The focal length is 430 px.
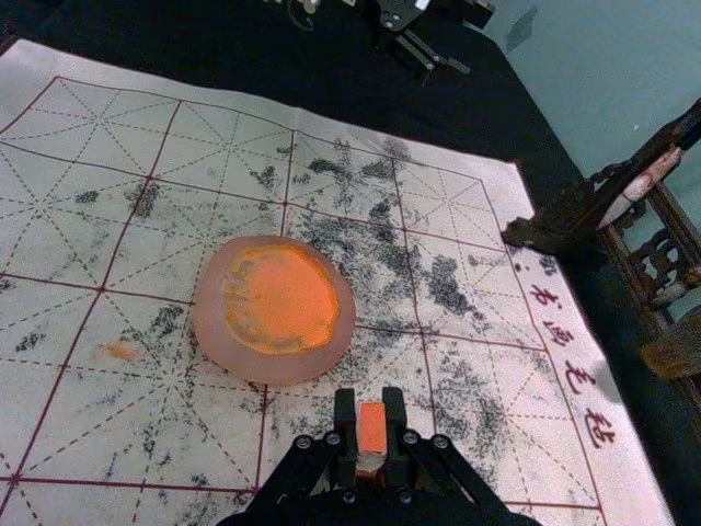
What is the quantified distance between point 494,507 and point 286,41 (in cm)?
52.4

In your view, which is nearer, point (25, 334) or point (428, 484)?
point (428, 484)

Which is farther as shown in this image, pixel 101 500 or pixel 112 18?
pixel 112 18

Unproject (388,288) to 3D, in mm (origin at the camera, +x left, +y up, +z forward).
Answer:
(-29, -18, 307)

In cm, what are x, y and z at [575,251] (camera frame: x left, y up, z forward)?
(-20.4, 1.0, 38.5)

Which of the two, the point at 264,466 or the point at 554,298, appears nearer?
the point at 264,466

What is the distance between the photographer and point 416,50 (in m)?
0.314

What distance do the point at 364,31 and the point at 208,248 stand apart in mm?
463

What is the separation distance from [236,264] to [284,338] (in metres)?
0.058

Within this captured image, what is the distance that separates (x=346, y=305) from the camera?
26.6cm

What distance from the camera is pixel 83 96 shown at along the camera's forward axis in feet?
1.125

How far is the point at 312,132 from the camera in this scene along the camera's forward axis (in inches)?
15.88

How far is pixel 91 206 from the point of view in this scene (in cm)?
27.6

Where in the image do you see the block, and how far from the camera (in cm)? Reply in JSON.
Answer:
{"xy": [372, 425], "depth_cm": 15.0}

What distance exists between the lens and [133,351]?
0.226 metres

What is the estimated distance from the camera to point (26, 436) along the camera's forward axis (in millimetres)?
190

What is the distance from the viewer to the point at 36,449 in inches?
7.38

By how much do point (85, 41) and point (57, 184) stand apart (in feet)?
0.646
